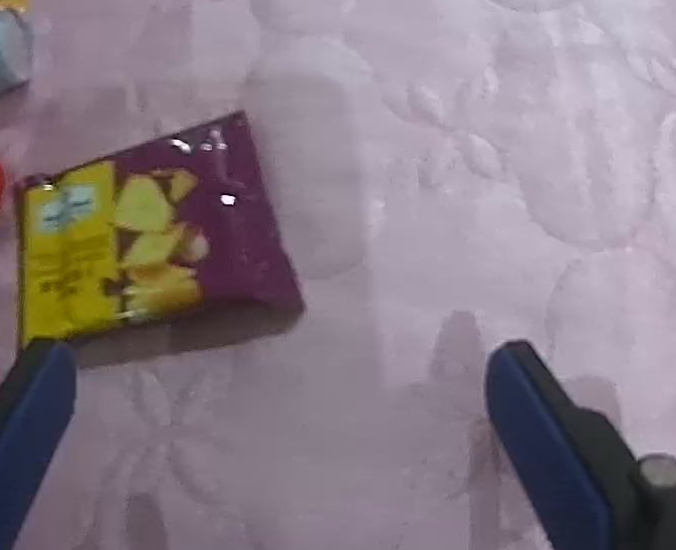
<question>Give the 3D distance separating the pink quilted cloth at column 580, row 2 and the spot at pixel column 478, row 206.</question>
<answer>~0.077 m</answer>
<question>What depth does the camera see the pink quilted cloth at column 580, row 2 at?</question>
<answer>~0.163 m</answer>
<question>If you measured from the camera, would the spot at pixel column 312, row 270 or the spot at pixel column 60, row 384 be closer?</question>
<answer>The spot at pixel column 60, row 384</answer>
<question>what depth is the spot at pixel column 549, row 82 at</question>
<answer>~0.157 m</answer>
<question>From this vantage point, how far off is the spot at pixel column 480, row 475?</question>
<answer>~0.131 m</answer>
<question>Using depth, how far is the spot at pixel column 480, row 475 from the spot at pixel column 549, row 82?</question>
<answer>~0.103 m</answer>
